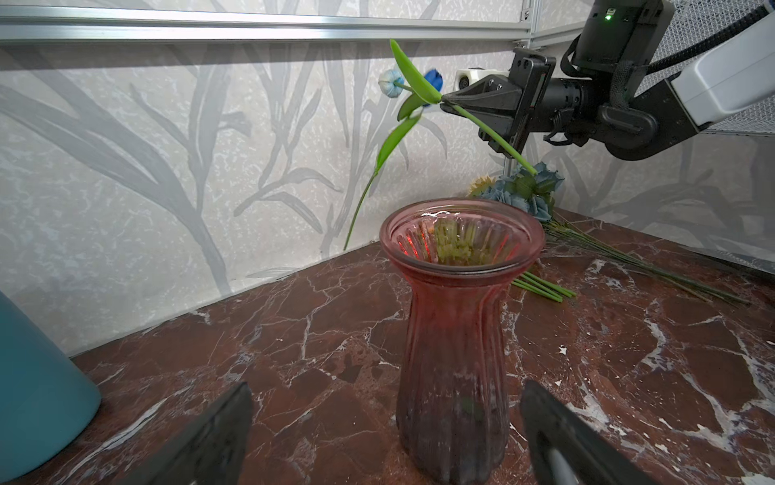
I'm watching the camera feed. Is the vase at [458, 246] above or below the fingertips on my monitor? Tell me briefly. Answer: In the photo, the vase at [458, 246] is above the fingertips.
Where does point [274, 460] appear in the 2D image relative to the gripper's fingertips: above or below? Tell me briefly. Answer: In the 2D image, point [274, 460] is below the gripper's fingertips.
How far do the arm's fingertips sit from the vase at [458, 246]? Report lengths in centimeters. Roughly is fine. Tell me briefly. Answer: 14 centimetres away.
